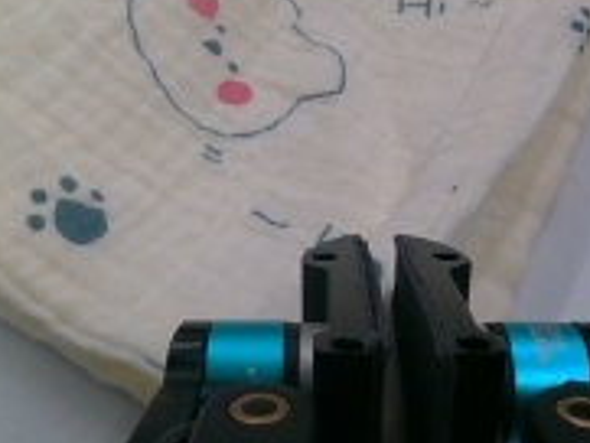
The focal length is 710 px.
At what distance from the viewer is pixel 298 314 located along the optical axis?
0.116 m

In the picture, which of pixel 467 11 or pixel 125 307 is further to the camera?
pixel 467 11

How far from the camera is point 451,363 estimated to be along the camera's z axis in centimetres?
7.6

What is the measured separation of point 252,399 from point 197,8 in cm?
11.8

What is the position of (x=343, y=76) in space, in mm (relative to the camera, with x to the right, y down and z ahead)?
(12, -34, 170)

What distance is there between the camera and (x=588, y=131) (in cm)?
18.1

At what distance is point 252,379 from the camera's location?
0.271 ft

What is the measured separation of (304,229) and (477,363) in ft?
0.198

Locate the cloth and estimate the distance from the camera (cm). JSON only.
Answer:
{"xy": [190, 86], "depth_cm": 15.5}

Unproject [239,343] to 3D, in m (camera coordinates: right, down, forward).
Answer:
(-0.007, 0.015, 0.084)

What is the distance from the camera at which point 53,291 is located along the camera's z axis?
119mm

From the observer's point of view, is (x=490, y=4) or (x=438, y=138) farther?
(x=490, y=4)

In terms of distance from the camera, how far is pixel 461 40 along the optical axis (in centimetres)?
18.3

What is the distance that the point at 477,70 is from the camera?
177 millimetres

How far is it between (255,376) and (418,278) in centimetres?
2.6

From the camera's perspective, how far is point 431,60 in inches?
6.99

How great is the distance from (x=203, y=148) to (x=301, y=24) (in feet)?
0.164

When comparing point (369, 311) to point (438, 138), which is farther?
point (438, 138)
